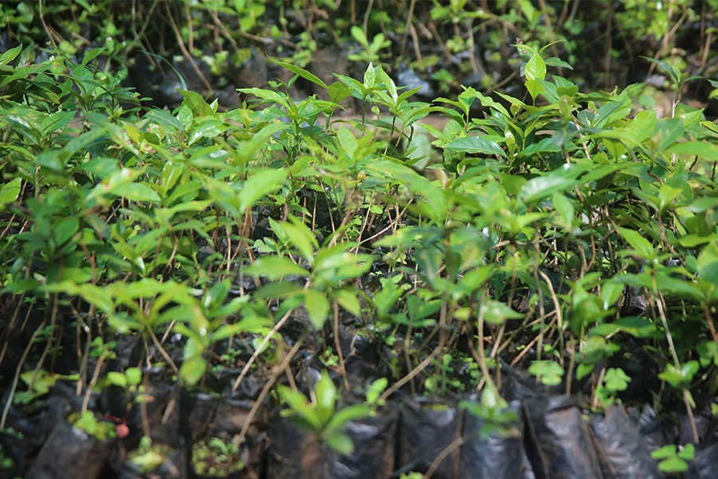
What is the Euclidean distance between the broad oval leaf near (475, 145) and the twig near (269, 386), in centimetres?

45.7 centimetres

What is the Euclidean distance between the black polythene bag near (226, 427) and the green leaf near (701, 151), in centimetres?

66.1 centimetres

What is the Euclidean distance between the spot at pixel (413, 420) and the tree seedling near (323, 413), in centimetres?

14.2 centimetres

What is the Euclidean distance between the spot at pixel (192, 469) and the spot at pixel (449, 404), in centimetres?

29.7 centimetres

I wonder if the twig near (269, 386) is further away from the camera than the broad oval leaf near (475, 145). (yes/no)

no

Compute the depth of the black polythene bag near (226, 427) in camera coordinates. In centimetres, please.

79.7 centimetres

